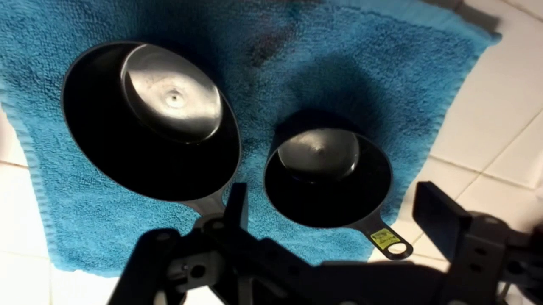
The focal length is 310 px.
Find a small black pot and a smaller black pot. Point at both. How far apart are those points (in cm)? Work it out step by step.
Small black pot: pixel (174, 170), depth: about 20.6 cm
Smaller black pot: pixel (336, 201), depth: about 23.7 cm
Offset across the image: about 11.6 cm
Depth offset = 23.7 - 20.6 = 3.1 cm
Straight-line distance = sqrt(offset across the image^2 + depth offset^2) = sqrt(11.6^2 + 3.1^2) = 12.0 cm
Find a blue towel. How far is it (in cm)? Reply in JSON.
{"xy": [368, 59], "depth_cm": 19.2}
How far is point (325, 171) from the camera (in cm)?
24.2
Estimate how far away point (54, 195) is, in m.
0.24
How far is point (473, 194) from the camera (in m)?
0.28
